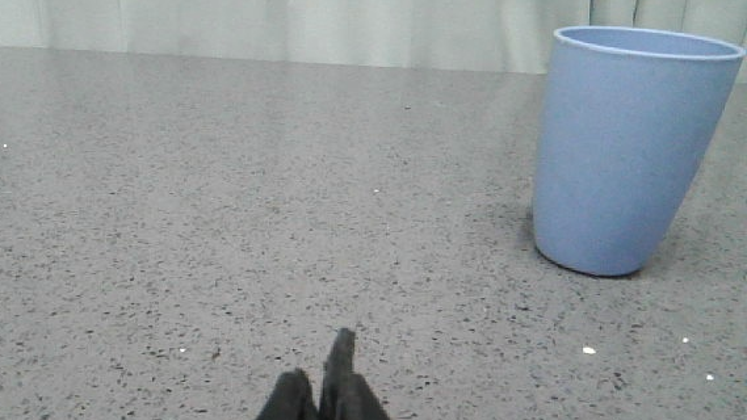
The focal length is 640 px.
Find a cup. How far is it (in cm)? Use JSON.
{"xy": [634, 101], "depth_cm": 26.3}
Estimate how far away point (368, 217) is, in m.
0.366
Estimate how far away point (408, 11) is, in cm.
72.5
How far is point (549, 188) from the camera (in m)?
0.309
